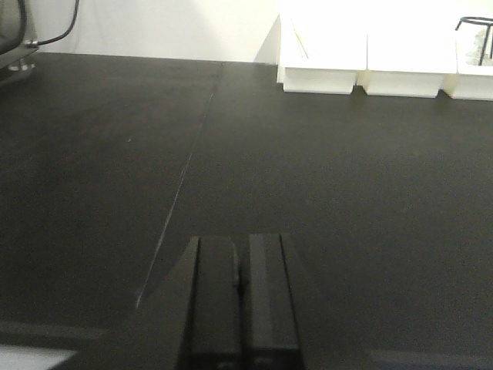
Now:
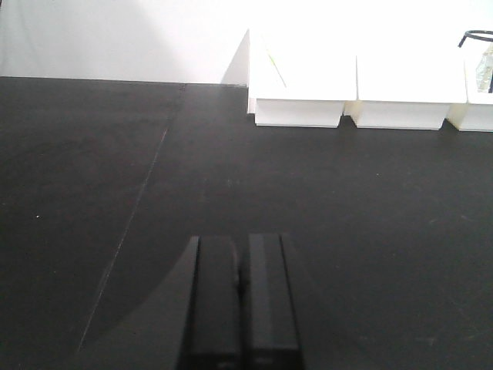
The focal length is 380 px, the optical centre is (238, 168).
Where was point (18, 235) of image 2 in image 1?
[118, 148]
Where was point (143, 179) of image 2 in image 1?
[199, 121]
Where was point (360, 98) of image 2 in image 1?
[369, 68]
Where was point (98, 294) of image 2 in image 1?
[179, 179]
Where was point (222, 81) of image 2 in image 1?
[254, 60]
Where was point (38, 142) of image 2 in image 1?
[116, 97]
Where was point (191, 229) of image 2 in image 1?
[237, 150]
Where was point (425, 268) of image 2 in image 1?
[404, 175]
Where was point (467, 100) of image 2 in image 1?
[457, 71]
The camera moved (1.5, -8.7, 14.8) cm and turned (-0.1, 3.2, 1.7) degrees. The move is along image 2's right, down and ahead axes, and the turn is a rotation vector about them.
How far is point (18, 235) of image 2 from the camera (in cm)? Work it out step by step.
Same point in image 1: (118, 148)
Lens distortion: small
Without the rotation = (118, 148) rotated by (0.1, -3.2, -1.7) degrees = (94, 151)
Shift in y = 151 − 235 = -84 px
Pixels from centre = 151 − 168 = -17 px
Depth = (focal length × move down − pixels from centre × move ahead) ÷ shift = (380 × (-8.7) − (-17) × 14.8) ÷ (-84) = (-3306 − (-251.6)) ÷ (-84) = -3054.4 ÷ (-84) = 36.4 cm
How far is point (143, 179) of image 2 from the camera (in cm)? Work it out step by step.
Same point in image 1: (199, 121)
Lens distortion: small
Without the rotation = (199, 121) rotated by (0.1, -3.2, -1.7) degrees = (176, 121)
Shift in y = 121 − 179 = -58 px
Pixels from centre = 121 − 168 = -47 px
Depth = (focal length × move down − pixels from centre × move ahead) ÷ shift = (380 × (-8.7) − (-47) × 14.8) ÷ (-58) = (-3306 − (-695.6)) ÷ (-58) = -2610.4 ÷ (-58) = 45.0 cm
